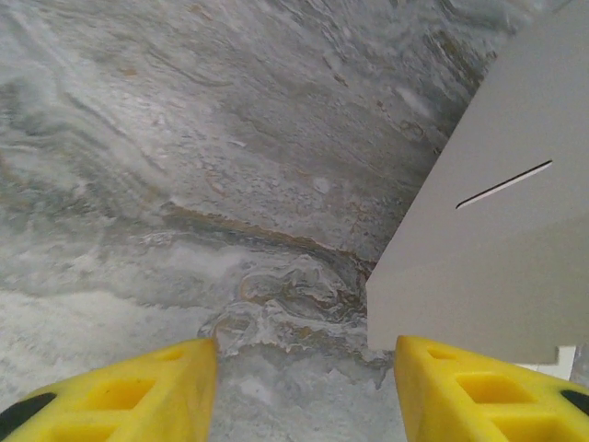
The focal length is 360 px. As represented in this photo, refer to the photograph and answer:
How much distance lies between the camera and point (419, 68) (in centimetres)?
28.6

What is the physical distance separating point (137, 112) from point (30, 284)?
0.305ft

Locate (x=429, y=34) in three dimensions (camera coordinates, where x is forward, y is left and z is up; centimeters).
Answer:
(30.5, -11.1, 15.9)

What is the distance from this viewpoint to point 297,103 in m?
0.226

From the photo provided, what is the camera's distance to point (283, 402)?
171mm

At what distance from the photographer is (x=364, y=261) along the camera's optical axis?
0.696 ft

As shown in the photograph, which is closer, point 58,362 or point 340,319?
point 58,362

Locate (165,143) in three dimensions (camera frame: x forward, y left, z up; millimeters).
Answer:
(183, 68, 40)

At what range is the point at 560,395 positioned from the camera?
61 millimetres

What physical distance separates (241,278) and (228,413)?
6.1 centimetres

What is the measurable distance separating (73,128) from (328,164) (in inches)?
5.32

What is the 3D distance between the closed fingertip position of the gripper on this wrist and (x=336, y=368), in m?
0.104

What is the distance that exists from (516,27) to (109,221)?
0.430 meters

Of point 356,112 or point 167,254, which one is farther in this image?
point 356,112

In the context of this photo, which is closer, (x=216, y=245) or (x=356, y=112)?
(x=216, y=245)

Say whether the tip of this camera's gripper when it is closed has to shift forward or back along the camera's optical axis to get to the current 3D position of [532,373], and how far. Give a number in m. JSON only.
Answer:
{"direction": "back", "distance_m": 0.024}

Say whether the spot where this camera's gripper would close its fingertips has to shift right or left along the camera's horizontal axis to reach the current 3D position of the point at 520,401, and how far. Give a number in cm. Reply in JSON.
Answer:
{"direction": "right", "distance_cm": 3.9}

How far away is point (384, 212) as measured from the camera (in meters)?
0.229

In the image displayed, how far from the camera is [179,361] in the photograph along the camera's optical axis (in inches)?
2.99

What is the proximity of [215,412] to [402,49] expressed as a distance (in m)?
0.280

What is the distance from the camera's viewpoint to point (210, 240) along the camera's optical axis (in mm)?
179

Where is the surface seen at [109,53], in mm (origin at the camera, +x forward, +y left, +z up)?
(184, 98, 87)

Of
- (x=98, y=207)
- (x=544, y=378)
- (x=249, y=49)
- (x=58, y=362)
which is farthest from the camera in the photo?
(x=249, y=49)

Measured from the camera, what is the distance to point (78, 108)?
6.73 inches

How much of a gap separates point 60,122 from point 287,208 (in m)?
0.117

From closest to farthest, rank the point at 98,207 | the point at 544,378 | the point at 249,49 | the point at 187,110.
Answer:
1. the point at 544,378
2. the point at 98,207
3. the point at 187,110
4. the point at 249,49

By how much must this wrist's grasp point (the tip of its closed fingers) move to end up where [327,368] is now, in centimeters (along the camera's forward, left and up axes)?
(9.2, -1.3, -4.0)
